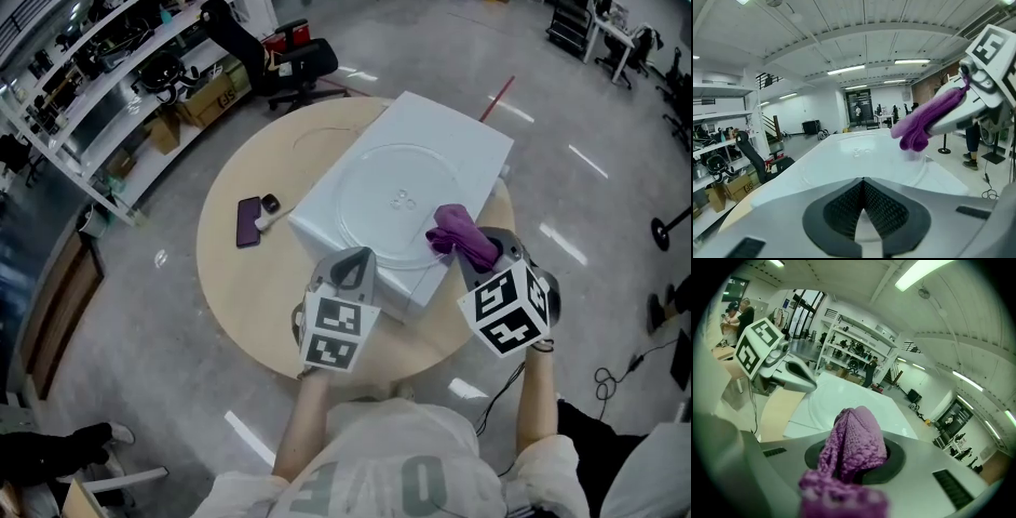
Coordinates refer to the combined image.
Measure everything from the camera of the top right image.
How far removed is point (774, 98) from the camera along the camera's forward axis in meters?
4.988

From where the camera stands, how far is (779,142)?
4604 millimetres

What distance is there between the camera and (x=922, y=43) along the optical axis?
2.196 metres

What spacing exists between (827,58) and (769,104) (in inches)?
181.55

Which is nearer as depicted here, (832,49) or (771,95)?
(832,49)

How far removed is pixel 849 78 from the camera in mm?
4761

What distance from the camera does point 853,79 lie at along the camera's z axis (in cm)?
486.7

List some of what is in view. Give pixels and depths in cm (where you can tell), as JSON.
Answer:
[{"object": "cloth", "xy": [923, 120], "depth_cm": 15.3}, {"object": "plate", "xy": [862, 159]}]

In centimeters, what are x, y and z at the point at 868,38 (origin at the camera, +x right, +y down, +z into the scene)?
(32.5, -228.1, 213.6)

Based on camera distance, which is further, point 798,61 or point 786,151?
point 786,151

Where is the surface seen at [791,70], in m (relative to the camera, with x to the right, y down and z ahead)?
(-2.264, -2.060, 3.177)

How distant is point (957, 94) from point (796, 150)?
426.1cm

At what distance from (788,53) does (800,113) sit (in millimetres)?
3540

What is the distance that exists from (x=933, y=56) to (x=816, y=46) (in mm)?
4107

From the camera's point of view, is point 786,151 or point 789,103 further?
point 789,103

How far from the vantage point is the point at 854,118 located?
210.02 inches

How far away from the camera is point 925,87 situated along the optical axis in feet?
15.134

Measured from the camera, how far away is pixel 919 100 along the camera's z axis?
484.6 cm
